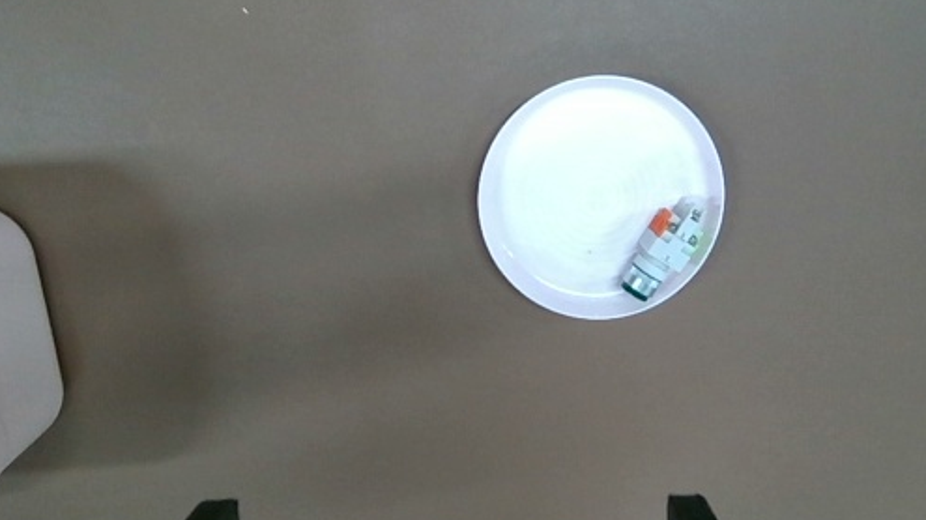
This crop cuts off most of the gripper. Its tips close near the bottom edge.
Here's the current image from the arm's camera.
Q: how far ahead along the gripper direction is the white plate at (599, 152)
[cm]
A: That'd be 39.8 cm.
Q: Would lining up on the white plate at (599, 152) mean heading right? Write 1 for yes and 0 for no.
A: 1
